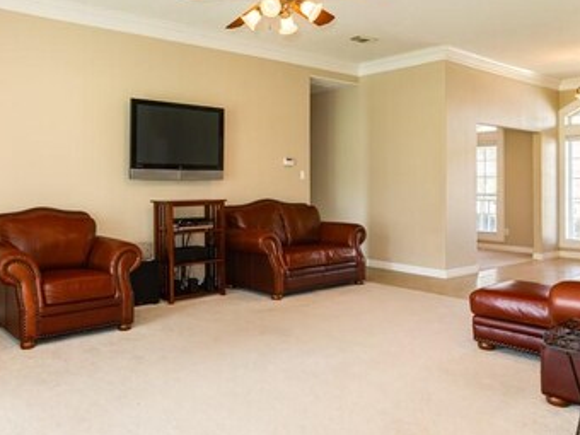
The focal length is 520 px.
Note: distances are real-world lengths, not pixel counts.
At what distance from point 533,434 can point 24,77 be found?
442 centimetres

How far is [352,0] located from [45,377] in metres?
4.07

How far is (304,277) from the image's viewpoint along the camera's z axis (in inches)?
218

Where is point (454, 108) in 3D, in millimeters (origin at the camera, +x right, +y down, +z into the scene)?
(2039, -1412, 6933)

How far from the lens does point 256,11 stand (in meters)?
3.39

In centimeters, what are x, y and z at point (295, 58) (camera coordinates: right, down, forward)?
(5, -207, 667)

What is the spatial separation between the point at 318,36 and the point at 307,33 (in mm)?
194

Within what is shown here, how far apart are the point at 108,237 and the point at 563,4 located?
189 inches

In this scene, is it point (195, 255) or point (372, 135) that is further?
point (372, 135)

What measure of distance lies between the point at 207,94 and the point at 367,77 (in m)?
2.83

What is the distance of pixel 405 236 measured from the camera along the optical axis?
729 cm

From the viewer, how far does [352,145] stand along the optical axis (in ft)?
25.8

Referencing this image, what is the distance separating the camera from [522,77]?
8211mm

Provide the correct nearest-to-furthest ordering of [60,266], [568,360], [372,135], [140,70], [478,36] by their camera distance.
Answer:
[568,360], [60,266], [140,70], [478,36], [372,135]

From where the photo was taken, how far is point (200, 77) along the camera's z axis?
5640 mm

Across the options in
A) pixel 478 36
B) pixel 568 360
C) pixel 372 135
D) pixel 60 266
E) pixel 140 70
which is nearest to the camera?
pixel 568 360

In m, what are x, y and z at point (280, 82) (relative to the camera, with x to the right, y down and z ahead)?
(-0.14, -1.73, 6.55)

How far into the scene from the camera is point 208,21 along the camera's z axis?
17.1ft

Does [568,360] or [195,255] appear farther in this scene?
[195,255]

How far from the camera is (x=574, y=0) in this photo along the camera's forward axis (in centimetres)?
511

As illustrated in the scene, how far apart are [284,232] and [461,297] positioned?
1931 mm

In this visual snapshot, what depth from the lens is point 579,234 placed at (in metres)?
9.30

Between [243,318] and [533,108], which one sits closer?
[243,318]
